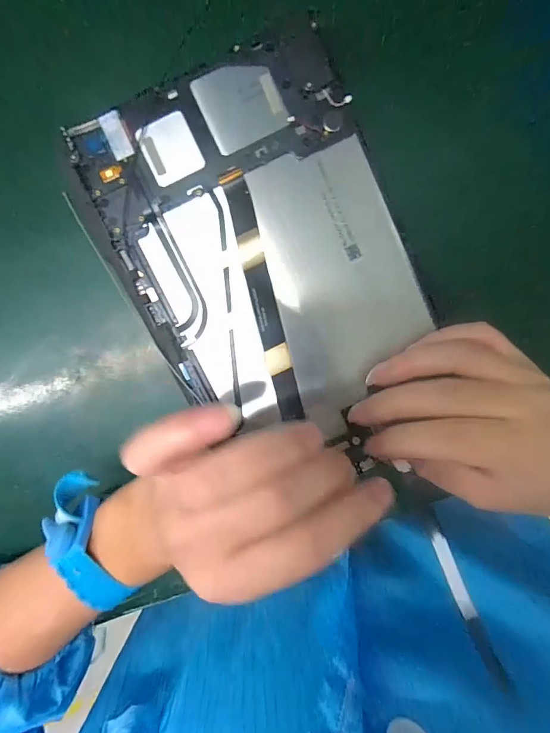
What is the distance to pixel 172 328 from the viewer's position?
0.21 m

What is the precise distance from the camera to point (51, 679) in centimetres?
21.5

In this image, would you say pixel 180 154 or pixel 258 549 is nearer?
pixel 258 549

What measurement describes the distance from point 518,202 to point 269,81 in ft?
0.60

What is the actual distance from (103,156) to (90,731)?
316 millimetres

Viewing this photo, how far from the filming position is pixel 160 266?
212 millimetres

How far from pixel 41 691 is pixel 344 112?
14.18 inches

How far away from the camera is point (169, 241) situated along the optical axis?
0.21 metres

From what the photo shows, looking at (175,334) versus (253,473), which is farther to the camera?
(175,334)

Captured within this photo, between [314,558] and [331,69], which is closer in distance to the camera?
[314,558]

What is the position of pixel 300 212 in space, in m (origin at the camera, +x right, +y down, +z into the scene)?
(0.014, -0.088, 0.211)

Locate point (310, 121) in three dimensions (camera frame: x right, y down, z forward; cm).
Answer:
(1.9, -13.3, 20.1)

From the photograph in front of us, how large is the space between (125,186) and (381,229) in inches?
5.67

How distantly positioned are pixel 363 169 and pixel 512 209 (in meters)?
0.13

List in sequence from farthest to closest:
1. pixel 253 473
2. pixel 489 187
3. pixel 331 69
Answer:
pixel 489 187 → pixel 331 69 → pixel 253 473

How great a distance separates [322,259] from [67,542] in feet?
0.67

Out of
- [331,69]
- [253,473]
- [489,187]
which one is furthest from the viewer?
[489,187]

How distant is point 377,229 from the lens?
0.21 meters

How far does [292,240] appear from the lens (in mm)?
213

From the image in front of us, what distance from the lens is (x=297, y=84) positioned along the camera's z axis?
19.9 cm

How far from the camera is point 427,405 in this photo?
183mm

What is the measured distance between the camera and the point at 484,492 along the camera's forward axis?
0.612ft

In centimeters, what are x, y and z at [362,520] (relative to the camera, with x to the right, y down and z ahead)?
(3.4, 5.9, 14.3)
